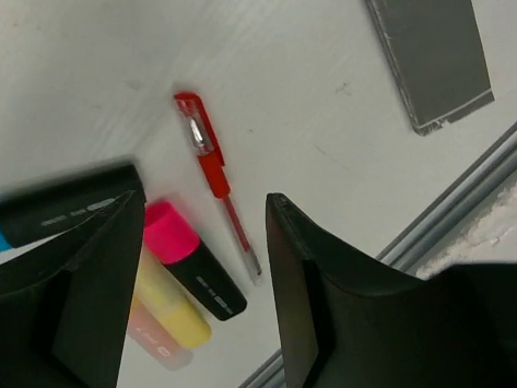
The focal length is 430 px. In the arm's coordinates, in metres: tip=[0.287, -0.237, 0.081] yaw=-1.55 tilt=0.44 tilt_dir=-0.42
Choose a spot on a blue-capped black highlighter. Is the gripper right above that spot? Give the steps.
Blue-capped black highlighter: at (24, 218)
Going straight down, the gripper lands at: (180, 119)
Gap right in the image ≈ -0.081 m
Gap up in the image ≈ -0.042 m
Image right, in the arm's axes = (cos(yaw), sin(yaw)) = (cos(-1.55), sin(-1.55)) = (0.021, -1.000)
Image up, in the arm's axes = (-sin(yaw), cos(yaw)) = (1.000, 0.021)
Move = gap right × image right + gap up × image up = -0.081 × (0.021, -1.000) + (-0.042) × (1.000, 0.021) = (-0.044, 0.080) m
Goal = tip + move = (0.287, -0.237) + (-0.044, 0.080) = (0.243, -0.157) m
Length of the move = √((-0.044)² + 0.080²) = 0.091 m
Lined up (within 0.02 m)? 0.091 ≥ 0.02, so no
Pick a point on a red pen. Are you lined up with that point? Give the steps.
Red pen: at (203, 140)
Going straight down, the gripper lands at: (180, 119)
Gap right in the image ≈ 0.011 m
Gap up in the image ≈ -0.013 m
Image right, in the arm's axes = (cos(yaw), sin(yaw)) = (cos(-1.55), sin(-1.55)) = (0.021, -1.000)
Image up, in the arm's axes = (-sin(yaw), cos(yaw)) = (1.000, 0.021)
Move = gap right × image right + gap up × image up = 0.011 × (0.021, -1.000) + (-0.013) × (1.000, 0.021) = (-0.013, -0.011) m
Goal = tip + move = (0.287, -0.237) + (-0.013, -0.011) = (0.274, -0.248) m
Length of the move = √((-0.013)² + (-0.011)²) = 0.017 m
Lined up (within 0.02 m)? 0.017 < 0.02, so yes
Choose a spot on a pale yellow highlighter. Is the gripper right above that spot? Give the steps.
Pale yellow highlighter: at (160, 294)
Going straight down, the gripper lands at: (180, 119)
Gap right in the image ≈ -0.019 m
Gap up in the image ≈ -0.112 m
Image right, in the arm's axes = (cos(yaw), sin(yaw)) = (cos(-1.55), sin(-1.55)) = (0.021, -1.000)
Image up, in the arm's axes = (-sin(yaw), cos(yaw)) = (1.000, 0.021)
Move = gap right × image right + gap up × image up = -0.019 × (0.021, -1.000) + (-0.112) × (1.000, 0.021) = (-0.112, 0.017) m
Goal = tip + move = (0.287, -0.237) + (-0.112, 0.017) = (0.175, -0.220) m
Length of the move = √((-0.112)² + 0.017²) = 0.113 m
Lined up (within 0.02 m)? 0.113 ≥ 0.02, so no
